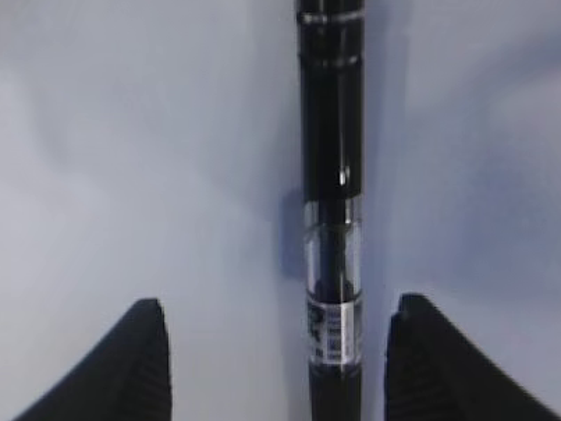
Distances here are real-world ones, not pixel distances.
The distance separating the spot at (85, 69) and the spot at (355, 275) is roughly 6.8 centimetres.
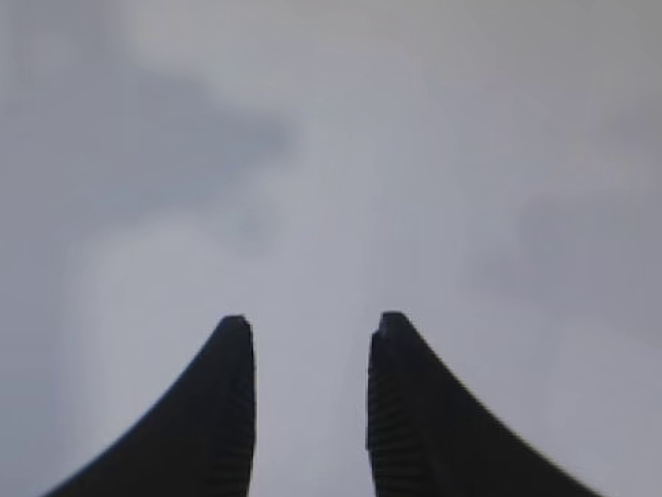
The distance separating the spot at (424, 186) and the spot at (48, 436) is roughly 21.3 centimetres.
